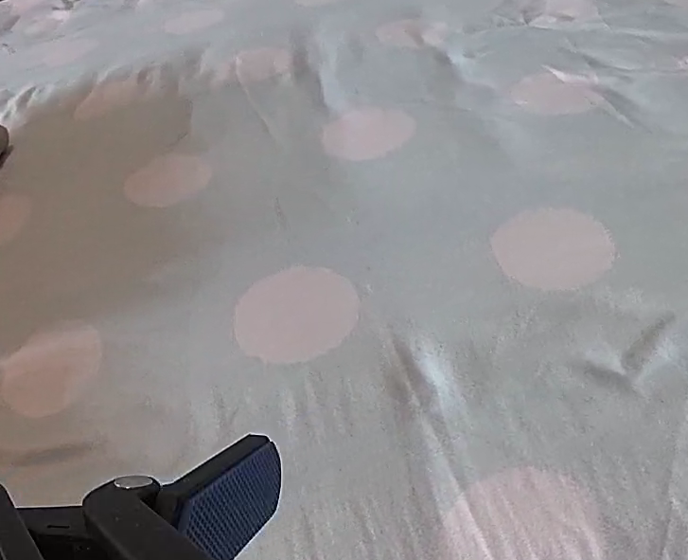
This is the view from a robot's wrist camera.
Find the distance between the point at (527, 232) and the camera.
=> Its depth is about 16.0in.
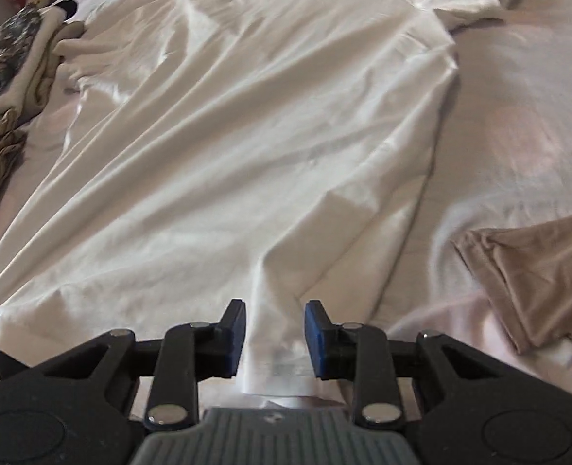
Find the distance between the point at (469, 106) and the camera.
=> Its depth is about 10.5in.
